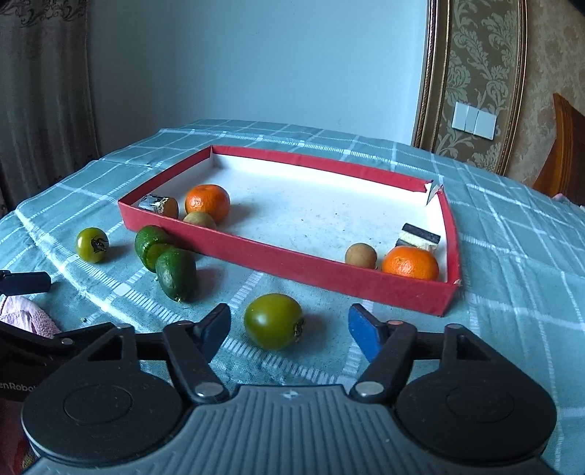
A gripper closing on the green tomato near x=273, y=319 needs an opening of about 34 mm.
Seen from the camera, the box near x=299, y=210 lies at a depth of 295 mm.
Of the green tomato near x=273, y=319 and the shallow red cardboard tray near x=421, y=296, nearest the camera position is the green tomato.
